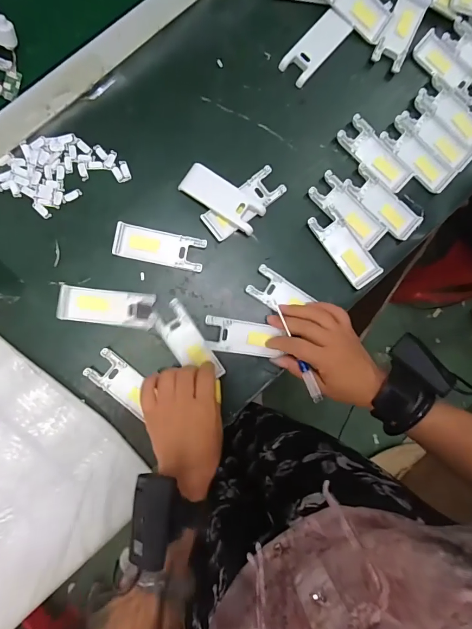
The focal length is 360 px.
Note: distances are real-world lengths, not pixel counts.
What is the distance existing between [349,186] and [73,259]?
34.8 centimetres

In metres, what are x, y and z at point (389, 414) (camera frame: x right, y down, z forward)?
(0.166, 0.108, 0.399)

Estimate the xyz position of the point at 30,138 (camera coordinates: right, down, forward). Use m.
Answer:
(-0.238, -0.203, 0.412)

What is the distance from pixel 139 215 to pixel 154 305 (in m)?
0.110

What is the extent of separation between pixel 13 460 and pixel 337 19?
0.652 m

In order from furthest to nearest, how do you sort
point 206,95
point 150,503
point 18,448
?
point 206,95 > point 18,448 > point 150,503

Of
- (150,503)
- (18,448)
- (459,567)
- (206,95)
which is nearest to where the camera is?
(459,567)

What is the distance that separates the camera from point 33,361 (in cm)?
41.0

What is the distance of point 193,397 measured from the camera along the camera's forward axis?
37.5 centimetres

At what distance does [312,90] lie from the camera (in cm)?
45.7

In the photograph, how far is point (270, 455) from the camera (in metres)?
0.647

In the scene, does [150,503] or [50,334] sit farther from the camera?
[50,334]

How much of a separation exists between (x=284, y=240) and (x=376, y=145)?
169 mm

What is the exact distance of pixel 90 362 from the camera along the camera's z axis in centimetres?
42.8

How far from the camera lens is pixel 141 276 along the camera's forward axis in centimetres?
43.4

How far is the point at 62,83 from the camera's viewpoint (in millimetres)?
416

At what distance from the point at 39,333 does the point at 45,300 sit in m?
0.038

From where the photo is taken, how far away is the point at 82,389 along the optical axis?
0.421m

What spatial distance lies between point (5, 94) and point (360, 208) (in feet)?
1.439

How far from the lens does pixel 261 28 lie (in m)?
0.443

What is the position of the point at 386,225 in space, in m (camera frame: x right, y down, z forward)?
(0.189, -0.112, 0.458)
